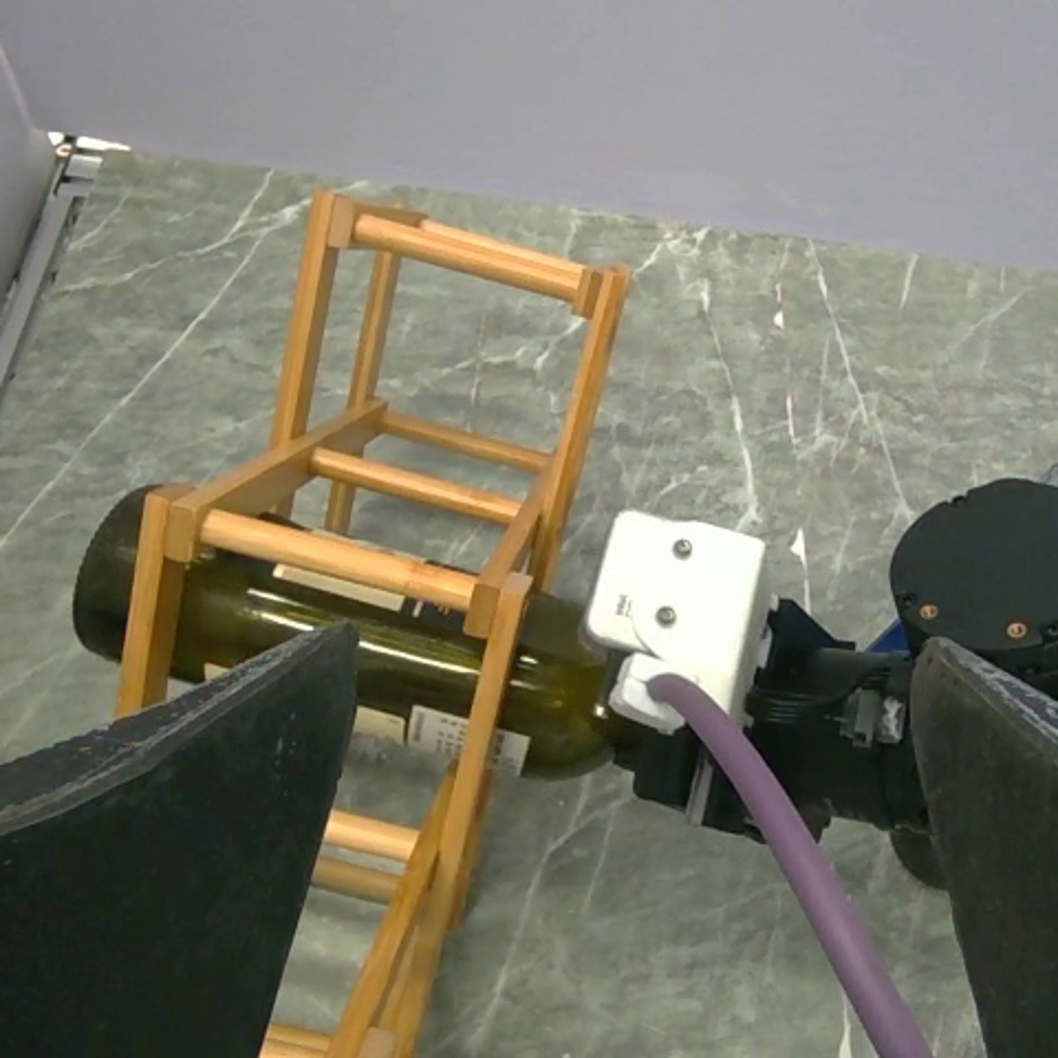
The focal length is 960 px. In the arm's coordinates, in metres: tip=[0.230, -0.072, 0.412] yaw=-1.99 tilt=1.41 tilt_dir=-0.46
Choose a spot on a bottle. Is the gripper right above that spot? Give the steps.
Bottle: at (256, 600)
Going straight down, the gripper lands at: (490, 941)
Error right in the picture ≈ -0.103 m
Error up in the picture ≈ 0.089 m
Picture right, in the arm's axes = (cos(yaw), sin(yaw)) = (cos(-1.99), sin(-1.99)) = (-0.407, -0.913)
Picture up, in the arm's axes = (-sin(yaw), cos(yaw)) = (0.913, -0.407)
Move = error right × picture right + error up × picture up = -0.103 × (-0.407, -0.913) + 0.089 × (0.913, -0.407) = (0.123, 0.058) m
Target = tip + move = (0.230, -0.072) + (0.123, 0.058) = (0.353, -0.014) m
Distance to move = √(0.123² + 0.058²) = 0.136 m
Lined up (within 0.02 m)? 0.136 ≥ 0.02, so no
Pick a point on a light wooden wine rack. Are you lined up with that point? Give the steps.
Light wooden wine rack: at (197, 519)
Going straight down, the gripper lands at: (490, 941)
Error right in the picture ≈ -0.121 m
Error up in the picture ≈ 0.102 m
Picture right, in the arm's axes = (cos(yaw), sin(yaw)) = (cos(-1.99), sin(-1.99)) = (-0.407, -0.913)
Picture up, in the arm's axes = (-sin(yaw), cos(yaw)) = (0.913, -0.407)
Move = error right × picture right + error up × picture up = -0.121 × (-0.407, -0.913) + 0.102 × (0.913, -0.407) = (0.142, 0.069) m
Target = tip + move = (0.230, -0.072) + (0.142, 0.069) = (0.372, -0.003) m
Distance to move = √(0.142² + 0.069²) = 0.158 m
Lined up (within 0.02 m)? 0.158 ≥ 0.02, so no
